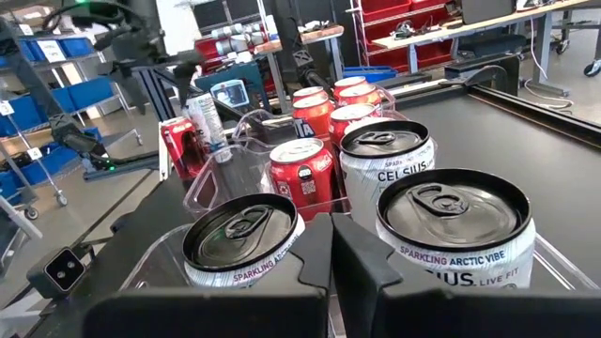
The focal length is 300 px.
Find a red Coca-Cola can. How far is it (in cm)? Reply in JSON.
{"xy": [178, 130], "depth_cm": 58.8}
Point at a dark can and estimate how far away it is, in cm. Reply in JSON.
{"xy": [455, 223], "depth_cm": 11.0}
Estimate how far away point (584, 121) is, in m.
0.449
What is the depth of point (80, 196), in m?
3.292
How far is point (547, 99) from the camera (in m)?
2.772
